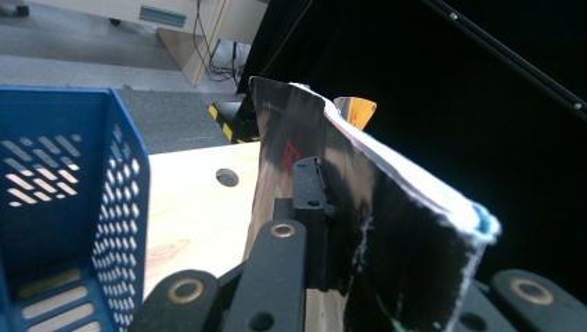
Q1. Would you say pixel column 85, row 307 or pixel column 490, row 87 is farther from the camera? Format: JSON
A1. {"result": "pixel column 490, row 87"}

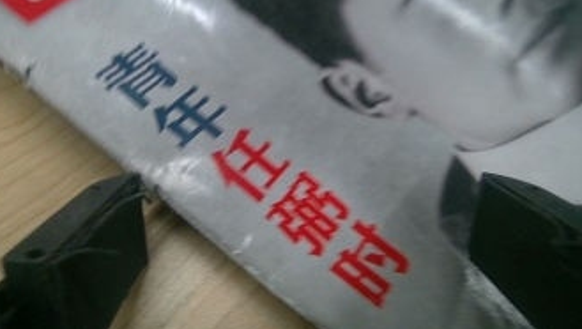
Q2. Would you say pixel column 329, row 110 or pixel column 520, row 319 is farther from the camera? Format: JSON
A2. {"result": "pixel column 329, row 110"}

